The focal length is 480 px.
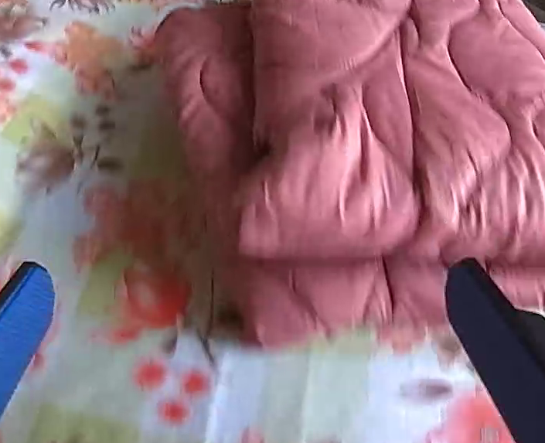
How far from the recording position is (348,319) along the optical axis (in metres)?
0.252

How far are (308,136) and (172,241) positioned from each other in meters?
0.146

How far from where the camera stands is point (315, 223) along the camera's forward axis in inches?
7.81

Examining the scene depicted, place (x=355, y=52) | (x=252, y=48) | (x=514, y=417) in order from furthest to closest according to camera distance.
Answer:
(x=252, y=48) > (x=355, y=52) > (x=514, y=417)

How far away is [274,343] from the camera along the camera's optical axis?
0.253m

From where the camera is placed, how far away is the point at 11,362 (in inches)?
3.65

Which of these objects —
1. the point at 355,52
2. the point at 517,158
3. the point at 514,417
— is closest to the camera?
the point at 514,417

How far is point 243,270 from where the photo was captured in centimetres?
25.6

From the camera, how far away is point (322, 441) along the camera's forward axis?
0.240 metres

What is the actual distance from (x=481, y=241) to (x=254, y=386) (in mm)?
142

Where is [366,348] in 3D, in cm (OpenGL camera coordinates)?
(5.6, -7.7, -27.5)

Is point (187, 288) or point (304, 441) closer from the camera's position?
point (304, 441)

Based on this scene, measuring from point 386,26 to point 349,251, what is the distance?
0.531 ft

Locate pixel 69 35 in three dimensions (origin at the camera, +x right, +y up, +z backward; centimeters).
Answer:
(-20.1, 17.8, -41.5)

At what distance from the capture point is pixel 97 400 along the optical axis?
243 millimetres

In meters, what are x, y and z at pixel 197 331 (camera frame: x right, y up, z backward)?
(-0.043, -0.066, -0.277)

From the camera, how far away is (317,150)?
0.656ft

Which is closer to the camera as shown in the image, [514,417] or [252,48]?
[514,417]

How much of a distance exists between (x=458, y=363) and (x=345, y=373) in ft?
0.232

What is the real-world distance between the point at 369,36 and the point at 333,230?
5.62 inches

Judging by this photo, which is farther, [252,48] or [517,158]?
[252,48]

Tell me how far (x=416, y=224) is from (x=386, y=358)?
103mm

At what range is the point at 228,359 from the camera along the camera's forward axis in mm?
267
